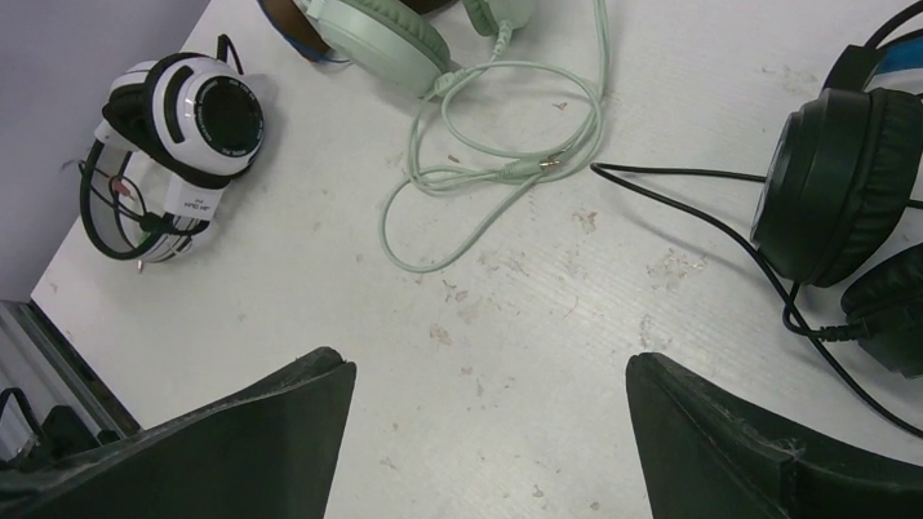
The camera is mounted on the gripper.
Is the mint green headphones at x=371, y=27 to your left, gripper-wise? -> yes
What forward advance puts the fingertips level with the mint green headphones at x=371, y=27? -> 0.31 meters
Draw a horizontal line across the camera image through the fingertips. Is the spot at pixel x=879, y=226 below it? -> no
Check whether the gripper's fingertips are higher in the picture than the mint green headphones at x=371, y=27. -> no
